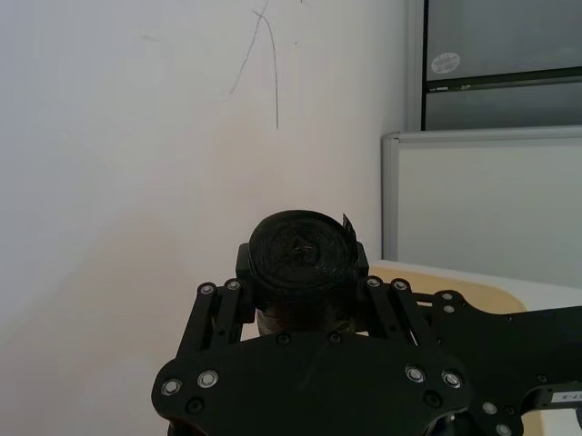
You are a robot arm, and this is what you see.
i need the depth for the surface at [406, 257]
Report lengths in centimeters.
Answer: 94.1 cm
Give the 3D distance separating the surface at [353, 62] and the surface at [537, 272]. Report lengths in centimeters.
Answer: 64.3 cm
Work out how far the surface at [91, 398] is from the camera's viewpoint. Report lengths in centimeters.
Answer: 21.8 cm
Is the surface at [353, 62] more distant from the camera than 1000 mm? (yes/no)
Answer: No
